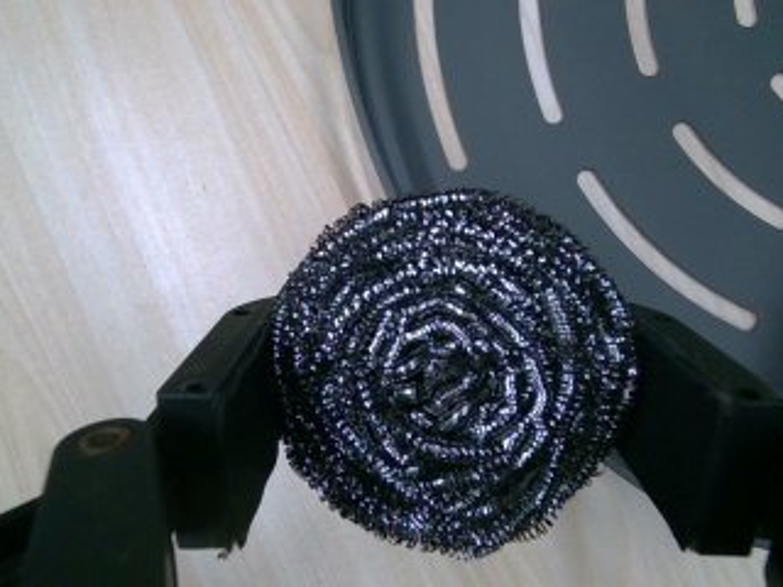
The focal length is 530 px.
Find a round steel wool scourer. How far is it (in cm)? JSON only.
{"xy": [453, 324], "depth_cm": 7.7}
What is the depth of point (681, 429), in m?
0.07
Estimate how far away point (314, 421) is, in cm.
8.1
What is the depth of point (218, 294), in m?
0.21
